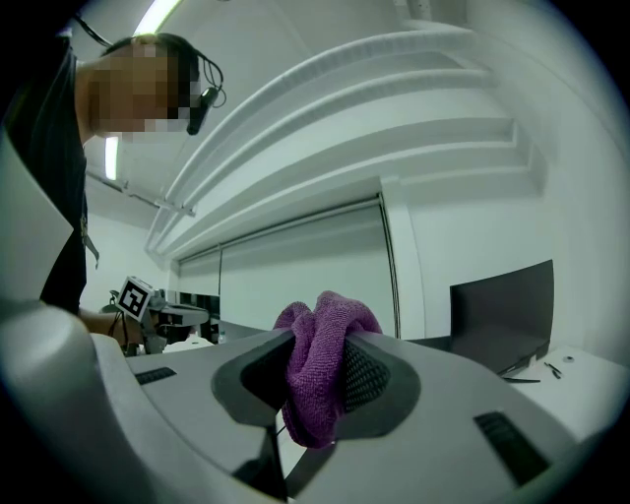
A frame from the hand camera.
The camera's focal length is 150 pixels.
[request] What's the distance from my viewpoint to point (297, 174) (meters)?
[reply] 0.96
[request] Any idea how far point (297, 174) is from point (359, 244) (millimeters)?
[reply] 636
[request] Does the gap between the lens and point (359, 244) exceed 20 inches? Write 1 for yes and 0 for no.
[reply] 1
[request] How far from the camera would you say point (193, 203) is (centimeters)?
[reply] 108
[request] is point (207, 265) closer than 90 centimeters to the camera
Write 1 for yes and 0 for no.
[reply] 0
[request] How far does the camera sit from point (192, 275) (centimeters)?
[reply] 189
